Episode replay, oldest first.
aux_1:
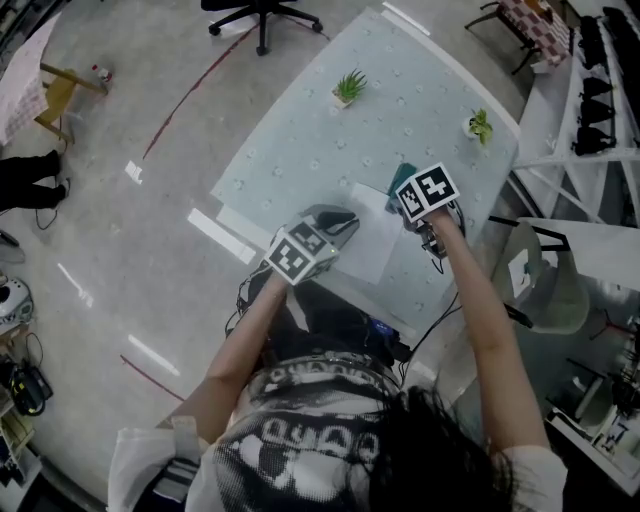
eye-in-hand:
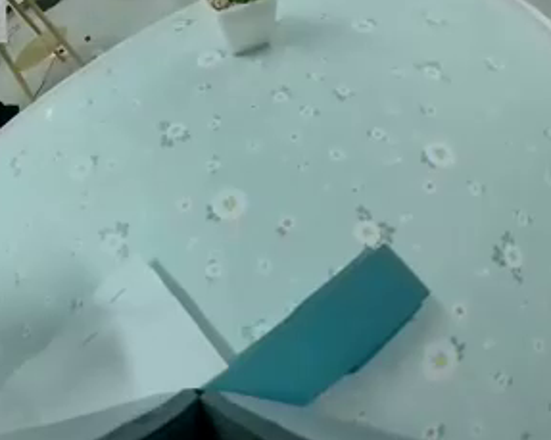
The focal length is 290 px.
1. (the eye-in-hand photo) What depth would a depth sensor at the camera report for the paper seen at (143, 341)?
approx. 14.5 centimetres
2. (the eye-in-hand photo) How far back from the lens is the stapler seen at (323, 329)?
approx. 10.8 centimetres
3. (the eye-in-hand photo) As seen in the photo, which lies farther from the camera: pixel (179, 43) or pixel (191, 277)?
pixel (179, 43)
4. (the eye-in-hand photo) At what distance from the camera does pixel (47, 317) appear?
approx. 14.8 centimetres
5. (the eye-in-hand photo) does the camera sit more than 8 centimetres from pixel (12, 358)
yes
